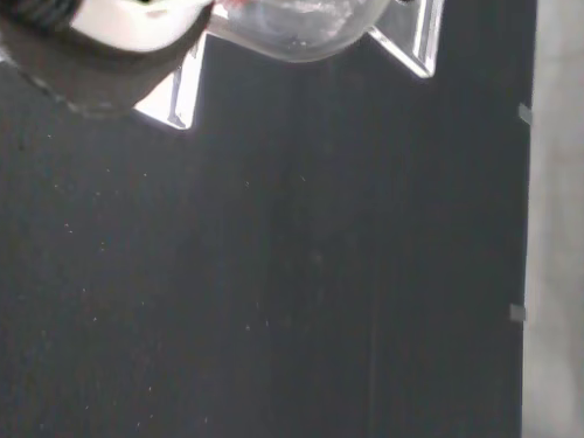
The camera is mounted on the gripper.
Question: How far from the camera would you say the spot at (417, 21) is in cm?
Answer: 34.5 cm.

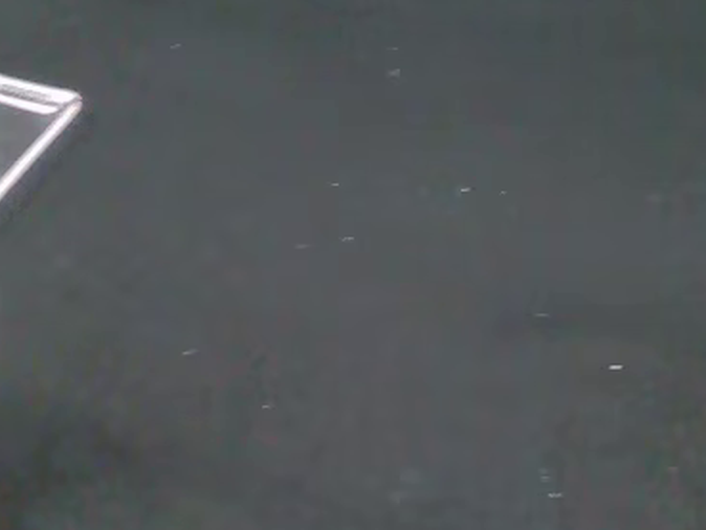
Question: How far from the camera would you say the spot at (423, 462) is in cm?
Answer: 35.5 cm.

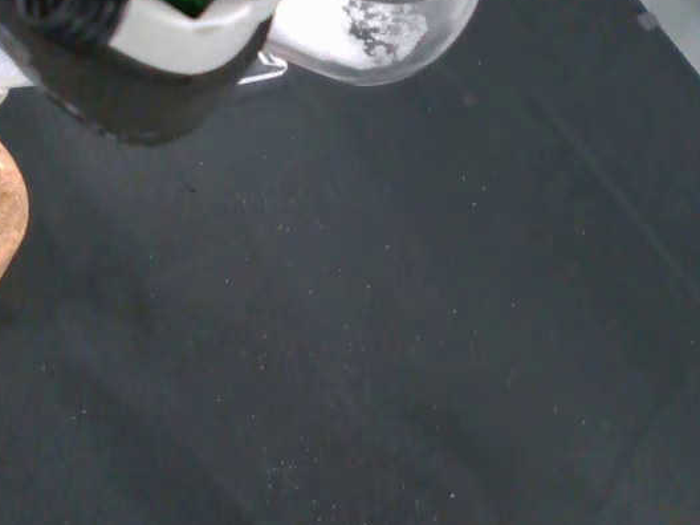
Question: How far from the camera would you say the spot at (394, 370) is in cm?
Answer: 38.6 cm.

